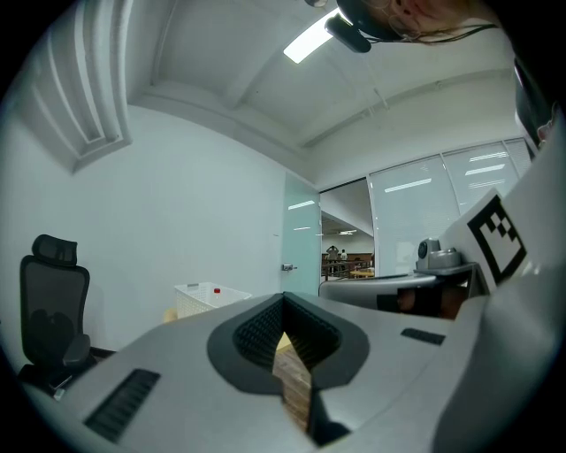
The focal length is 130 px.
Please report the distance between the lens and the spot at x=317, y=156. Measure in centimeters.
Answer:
approximately 263.0 centimeters
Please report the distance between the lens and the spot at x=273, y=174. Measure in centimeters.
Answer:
approximately 185.6 centimeters
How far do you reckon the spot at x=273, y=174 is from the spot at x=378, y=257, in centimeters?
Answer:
approximately 186.5 centimeters
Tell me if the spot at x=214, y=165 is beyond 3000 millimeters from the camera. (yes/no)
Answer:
no
